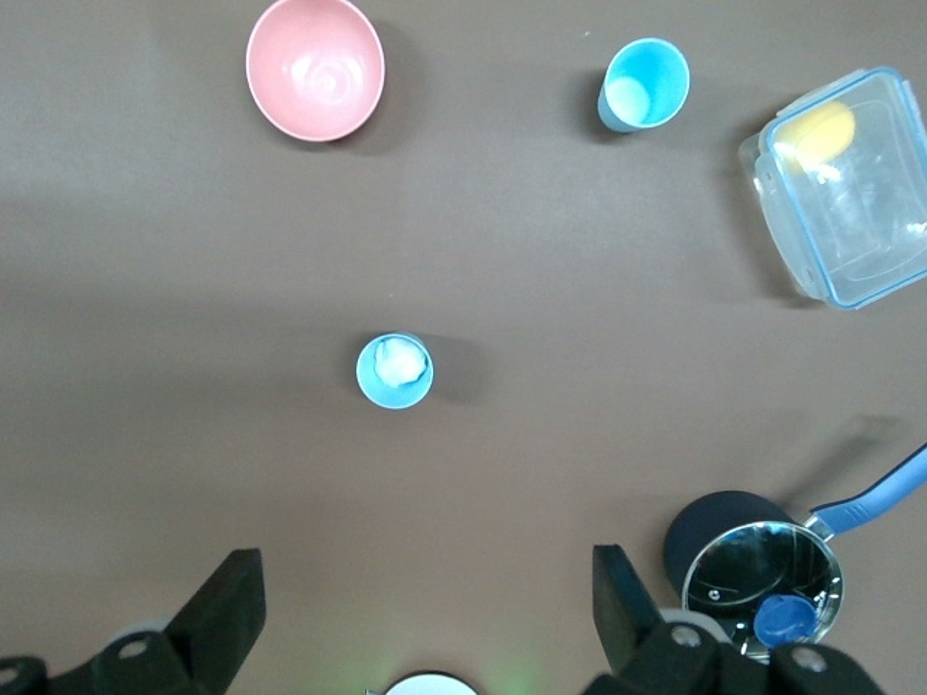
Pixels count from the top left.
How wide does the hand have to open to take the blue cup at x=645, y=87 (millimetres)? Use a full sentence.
For the blue cup at x=645, y=87, the width is 85 mm.
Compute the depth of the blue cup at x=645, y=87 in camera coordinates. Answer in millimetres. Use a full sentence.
In camera coordinates, the blue cup at x=645, y=87 has a depth of 575 mm.
